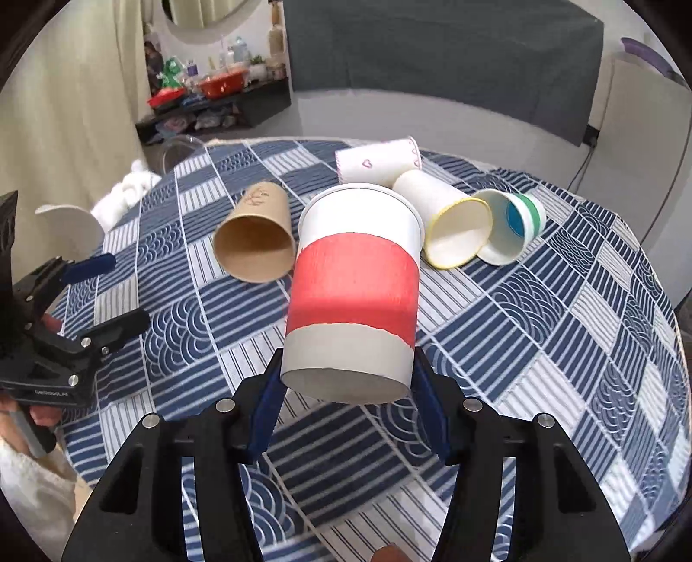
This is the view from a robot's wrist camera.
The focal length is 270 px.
Distance of the green-banded cup at pixel (515, 225) relative to the spot at (399, 237)? 19.7 cm
Tell me how far into the scene the spot at (399, 237) sits, measured from the camera. 11.3 cm
distance from camera to the green-banded cup at pixel (515, 225)? 22.9 cm
